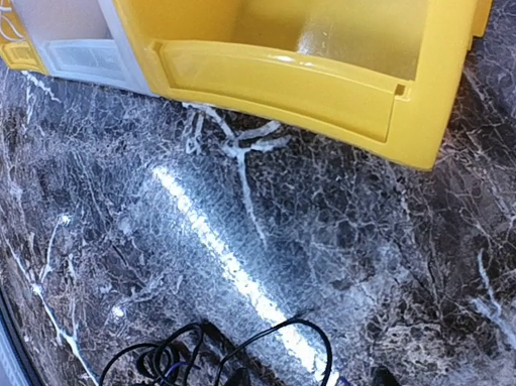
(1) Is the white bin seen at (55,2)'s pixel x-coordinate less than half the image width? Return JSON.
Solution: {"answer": "yes"}
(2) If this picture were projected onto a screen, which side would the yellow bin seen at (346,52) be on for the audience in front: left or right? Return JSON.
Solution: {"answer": "right"}
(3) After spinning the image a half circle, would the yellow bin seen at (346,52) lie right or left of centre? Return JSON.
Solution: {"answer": "left"}
